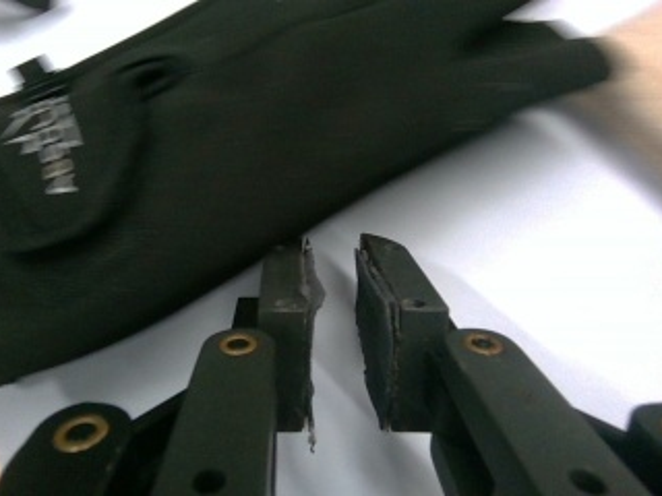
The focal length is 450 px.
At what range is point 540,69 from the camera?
104 mm

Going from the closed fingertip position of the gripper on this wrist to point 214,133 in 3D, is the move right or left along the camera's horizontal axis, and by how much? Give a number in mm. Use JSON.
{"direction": "left", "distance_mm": 28}

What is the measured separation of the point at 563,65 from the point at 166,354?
120 mm

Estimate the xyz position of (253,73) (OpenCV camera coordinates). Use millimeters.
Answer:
(-20, -45, 115)

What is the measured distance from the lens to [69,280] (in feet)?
0.321

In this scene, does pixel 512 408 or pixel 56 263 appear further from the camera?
pixel 56 263

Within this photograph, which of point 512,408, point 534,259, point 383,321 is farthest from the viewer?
point 534,259

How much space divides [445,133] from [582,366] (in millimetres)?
64

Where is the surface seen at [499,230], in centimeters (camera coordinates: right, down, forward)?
(4.6, -0.5, 12.7)

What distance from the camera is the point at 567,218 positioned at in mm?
128

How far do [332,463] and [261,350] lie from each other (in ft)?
0.172

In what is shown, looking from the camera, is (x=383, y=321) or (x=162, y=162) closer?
(x=383, y=321)

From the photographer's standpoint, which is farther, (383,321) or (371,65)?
(371,65)

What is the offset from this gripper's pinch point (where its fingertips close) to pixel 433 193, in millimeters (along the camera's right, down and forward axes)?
(30, -22, 22)

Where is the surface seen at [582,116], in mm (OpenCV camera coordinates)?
(76, -40, 142)

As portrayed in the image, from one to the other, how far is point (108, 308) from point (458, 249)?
9.0 cm

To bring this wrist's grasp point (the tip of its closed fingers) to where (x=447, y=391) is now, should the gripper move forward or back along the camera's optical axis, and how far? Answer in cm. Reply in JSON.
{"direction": "back", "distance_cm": 4.3}

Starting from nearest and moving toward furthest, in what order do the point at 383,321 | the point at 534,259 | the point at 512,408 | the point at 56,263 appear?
the point at 512,408 → the point at 383,321 → the point at 56,263 → the point at 534,259

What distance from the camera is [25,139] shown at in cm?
12.3

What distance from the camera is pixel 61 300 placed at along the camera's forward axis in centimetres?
9.7

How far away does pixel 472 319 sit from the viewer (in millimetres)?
117

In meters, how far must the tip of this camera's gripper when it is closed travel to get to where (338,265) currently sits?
0.004

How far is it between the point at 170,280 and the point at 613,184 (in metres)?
0.122

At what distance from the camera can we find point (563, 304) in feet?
0.385

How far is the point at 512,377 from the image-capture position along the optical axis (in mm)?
63

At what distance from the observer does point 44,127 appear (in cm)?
12.6
